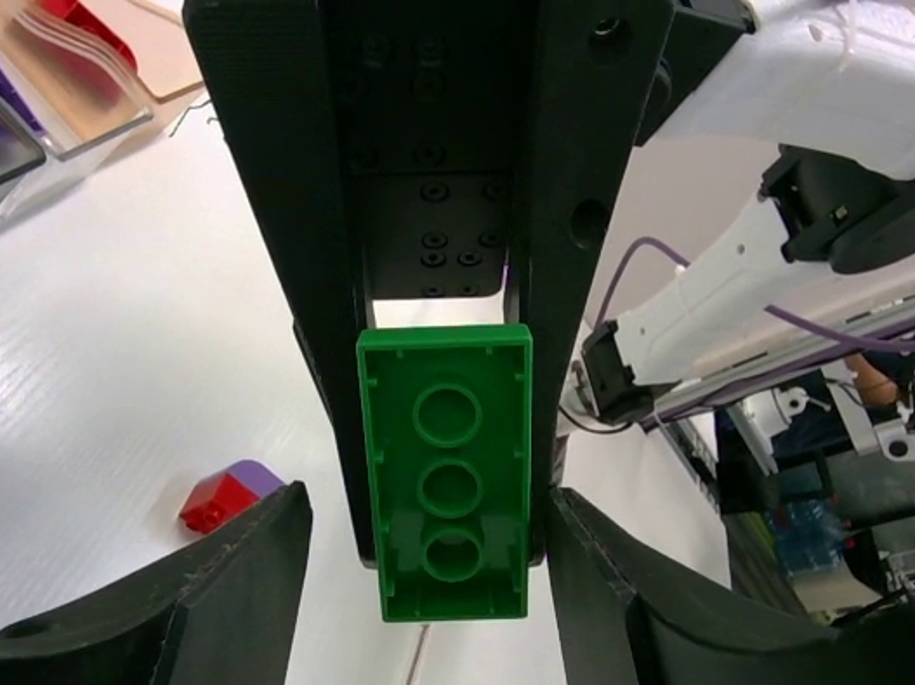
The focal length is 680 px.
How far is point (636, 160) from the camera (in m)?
0.818
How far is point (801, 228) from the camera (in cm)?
42.2
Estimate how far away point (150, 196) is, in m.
0.427
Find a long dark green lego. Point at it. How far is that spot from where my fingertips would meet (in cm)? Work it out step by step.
Where the fingertips would meet: at (423, 501), depth ≈ 14.9 cm
Long dark green lego: at (445, 389), depth ≈ 13.2 cm
Forward = object depth - fingertip depth = 13.2 - 14.9 = -1.7 cm
Right of the fingertips ≈ 0.5 cm
Down from the fingertips ≈ -2.4 cm
Distance = √(forward² + right² + down²) = √((-1.7)² + 0.5² + (-2.4)²) = 3.0 cm
